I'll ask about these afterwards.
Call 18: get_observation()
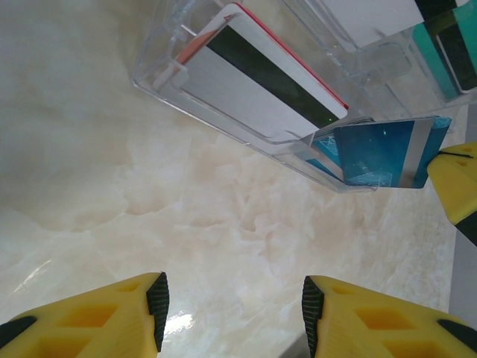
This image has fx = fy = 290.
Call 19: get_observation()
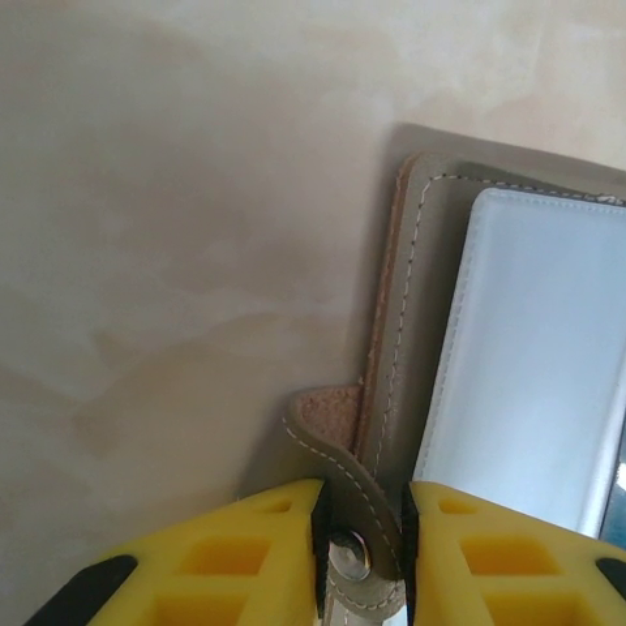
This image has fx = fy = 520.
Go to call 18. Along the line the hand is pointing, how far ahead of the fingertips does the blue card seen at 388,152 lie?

About 107 mm along the axis.

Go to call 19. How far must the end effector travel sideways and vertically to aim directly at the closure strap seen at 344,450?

Move 4 mm left and 13 mm up to align with the closure strap seen at 344,450.

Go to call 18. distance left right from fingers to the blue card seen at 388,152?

Something like 97 mm right.

